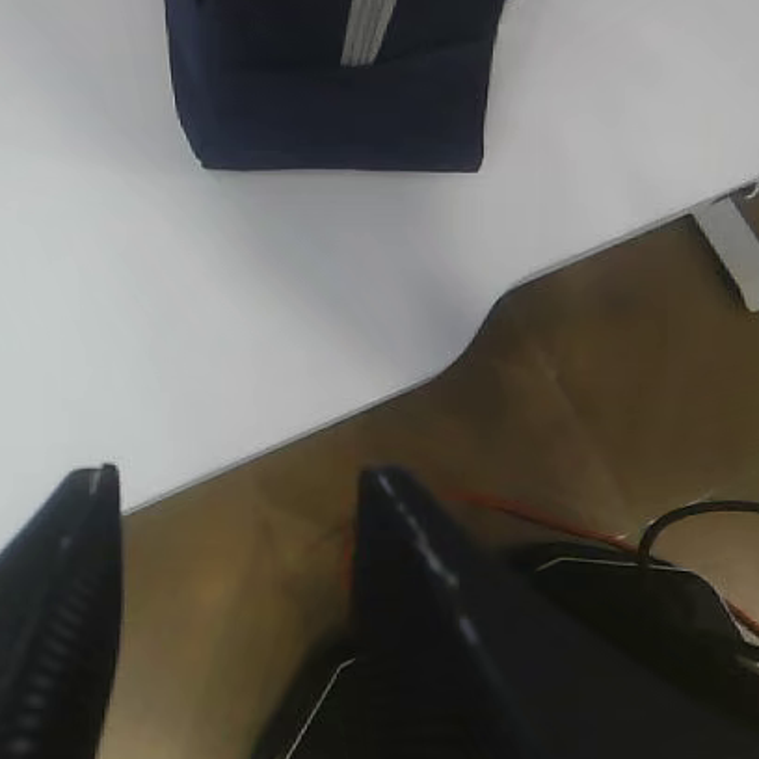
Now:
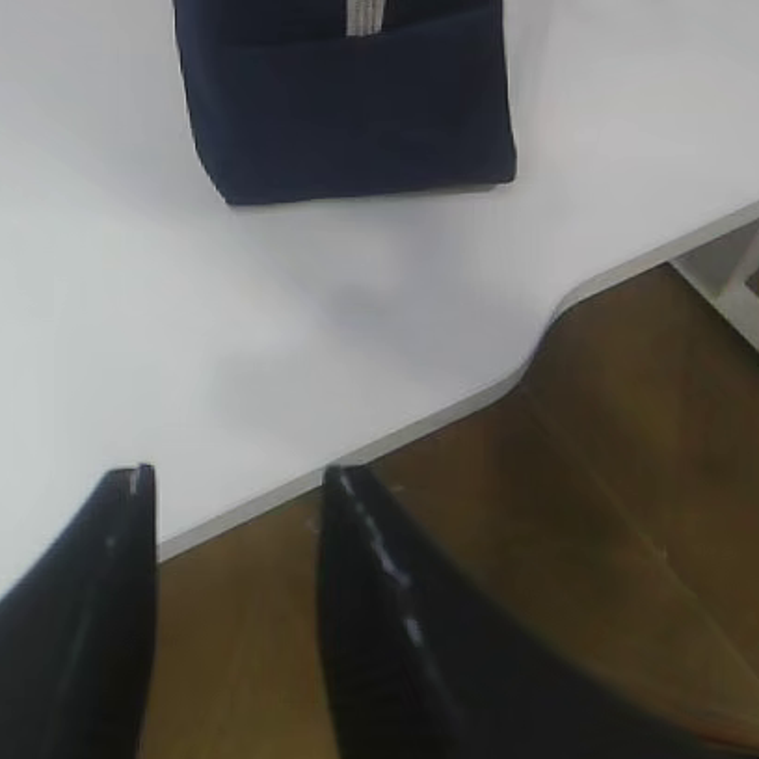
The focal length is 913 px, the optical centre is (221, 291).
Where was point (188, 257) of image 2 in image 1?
[166, 221]
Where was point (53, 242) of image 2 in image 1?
[33, 193]
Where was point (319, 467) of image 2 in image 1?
[277, 443]
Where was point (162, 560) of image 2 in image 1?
[129, 517]
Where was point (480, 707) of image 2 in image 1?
on the gripper
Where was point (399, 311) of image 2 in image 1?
[359, 294]
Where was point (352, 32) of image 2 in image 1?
[346, 62]
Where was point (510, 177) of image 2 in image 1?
[476, 169]
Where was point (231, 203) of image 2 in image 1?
[207, 167]
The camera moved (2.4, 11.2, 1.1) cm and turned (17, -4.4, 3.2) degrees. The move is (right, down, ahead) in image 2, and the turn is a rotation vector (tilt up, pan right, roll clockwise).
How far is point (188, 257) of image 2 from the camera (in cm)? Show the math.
Same point in image 1: (166, 221)
Lens distortion: small
Without the rotation = (166, 221) rotated by (-17, 4.4, -3.2) degrees = (240, 497)
Shift in y = 497 - 257 = 240 px
Pixels from centre = 497 - 291 = 206 px
Depth = (focal length * move down - pixels from centre * move ahead) / shift = (913 * 11.2 - 206 * 1.1) / 240 = (10225.6 - 226.6) / 240 = 9999 / 240 = 41.7 cm
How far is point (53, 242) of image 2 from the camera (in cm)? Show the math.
Same point in image 1: (33, 193)
Lens distortion: small
Without the rotation = (33, 193) rotated by (-17, 4.4, -3.2) degrees = (106, 475)
Shift in y = 475 - 242 = 233 px
Pixels from centre = 475 - 291 = 184 px
Depth = (focal length * move down - pixels from centre * move ahead) / shift = (913 * 11.2 - 184 * 1.1) / 233 = (10225.6 - 202.4) / 233 = 10023.2 / 233 = 43.0 cm
